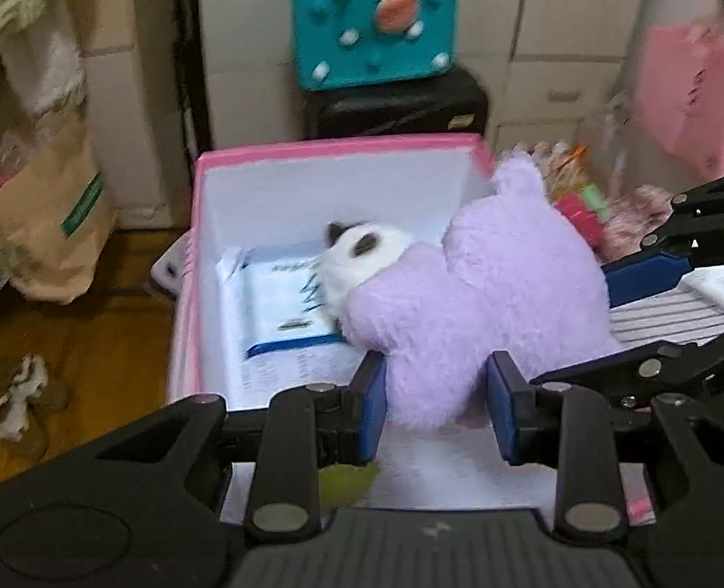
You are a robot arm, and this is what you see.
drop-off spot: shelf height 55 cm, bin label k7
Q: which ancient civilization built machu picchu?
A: the inca
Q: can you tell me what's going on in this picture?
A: a black gripper is holding a soft plush toy over an open pink-edged white box in a cluttered room with a wooden floor.
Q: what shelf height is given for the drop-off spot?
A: 55 cm
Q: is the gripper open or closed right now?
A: it's partly open, with its fingers around a fluffy purple toy.
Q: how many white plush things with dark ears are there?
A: just one
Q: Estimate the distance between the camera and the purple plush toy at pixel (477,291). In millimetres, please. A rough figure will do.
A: around 170 millimetres
